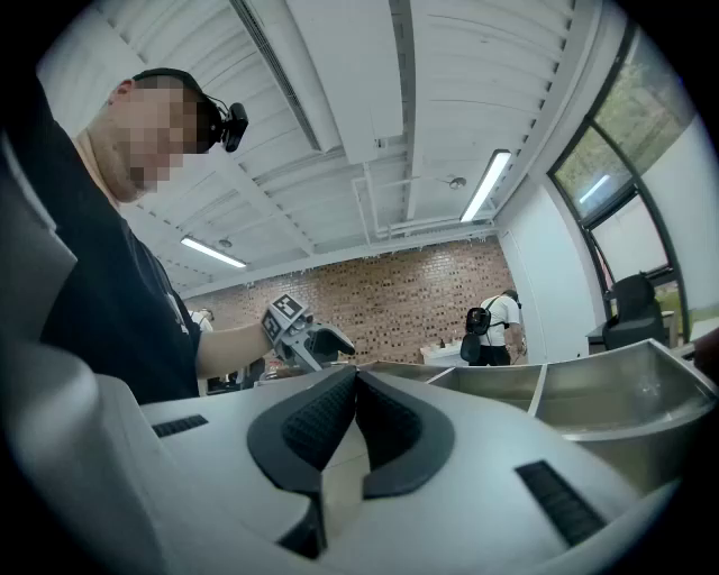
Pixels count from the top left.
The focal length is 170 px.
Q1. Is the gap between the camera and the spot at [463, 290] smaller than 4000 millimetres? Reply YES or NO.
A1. YES

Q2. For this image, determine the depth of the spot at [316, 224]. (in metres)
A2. 2.440 metres, roughly.

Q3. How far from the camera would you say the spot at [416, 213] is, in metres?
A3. I'd say 2.437 metres.

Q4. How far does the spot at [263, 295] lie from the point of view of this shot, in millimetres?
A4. I'd estimate 3211 millimetres.

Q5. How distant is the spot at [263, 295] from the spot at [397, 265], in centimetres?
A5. I get 268.3 centimetres.

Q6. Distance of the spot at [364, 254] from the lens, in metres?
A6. Roughly 2.837 metres from the viewpoint.

